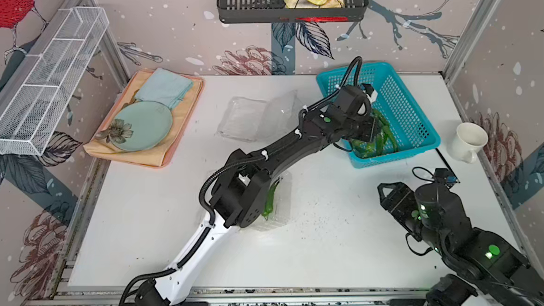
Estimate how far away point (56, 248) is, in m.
0.881
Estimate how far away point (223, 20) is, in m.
0.924
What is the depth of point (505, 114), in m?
0.980
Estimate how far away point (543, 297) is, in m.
0.483
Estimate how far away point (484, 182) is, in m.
0.967
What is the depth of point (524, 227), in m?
0.918
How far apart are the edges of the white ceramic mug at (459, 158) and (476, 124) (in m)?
0.111
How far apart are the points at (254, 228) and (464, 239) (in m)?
0.478
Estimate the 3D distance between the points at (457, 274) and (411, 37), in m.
0.804
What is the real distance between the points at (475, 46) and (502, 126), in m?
0.286
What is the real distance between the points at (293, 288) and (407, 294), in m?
0.270
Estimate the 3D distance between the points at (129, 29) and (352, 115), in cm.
77.9
